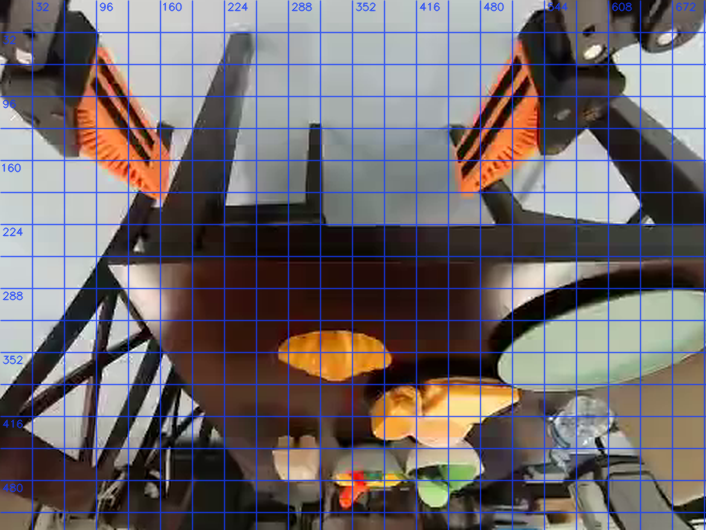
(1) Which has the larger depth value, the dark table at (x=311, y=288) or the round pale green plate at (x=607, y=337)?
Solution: round pale green plate
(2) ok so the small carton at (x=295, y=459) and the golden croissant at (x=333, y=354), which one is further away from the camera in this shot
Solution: small carton
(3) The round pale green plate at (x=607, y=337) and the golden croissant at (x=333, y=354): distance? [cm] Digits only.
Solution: 35
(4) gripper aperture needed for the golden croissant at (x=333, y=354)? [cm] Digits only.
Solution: 6
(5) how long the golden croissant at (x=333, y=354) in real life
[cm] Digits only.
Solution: 14
